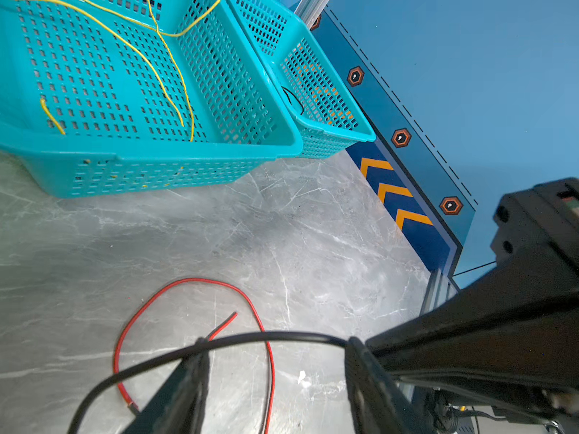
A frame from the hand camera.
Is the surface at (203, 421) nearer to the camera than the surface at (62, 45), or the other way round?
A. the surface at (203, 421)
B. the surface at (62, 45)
A
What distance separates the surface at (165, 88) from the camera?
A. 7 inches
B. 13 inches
B
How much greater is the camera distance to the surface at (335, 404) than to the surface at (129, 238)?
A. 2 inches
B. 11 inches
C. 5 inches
A
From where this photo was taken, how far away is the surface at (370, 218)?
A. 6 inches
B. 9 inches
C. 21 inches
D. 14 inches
C
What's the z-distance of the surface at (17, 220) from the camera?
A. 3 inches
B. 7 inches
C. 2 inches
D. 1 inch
B
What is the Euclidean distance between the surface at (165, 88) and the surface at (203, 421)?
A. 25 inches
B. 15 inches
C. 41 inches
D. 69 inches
B
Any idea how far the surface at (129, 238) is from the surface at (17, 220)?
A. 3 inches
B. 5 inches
A
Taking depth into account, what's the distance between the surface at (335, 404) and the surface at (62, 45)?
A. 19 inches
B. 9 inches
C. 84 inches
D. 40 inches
A
